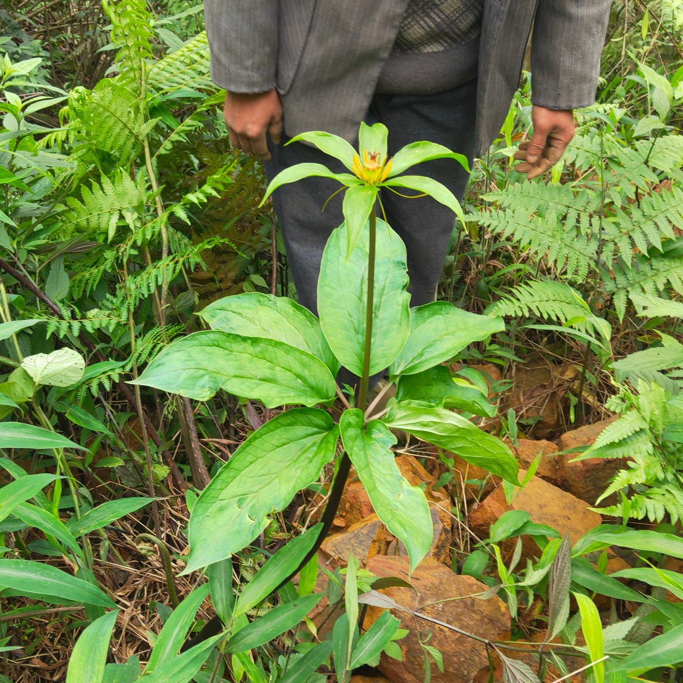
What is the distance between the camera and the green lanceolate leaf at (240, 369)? 0.672 m
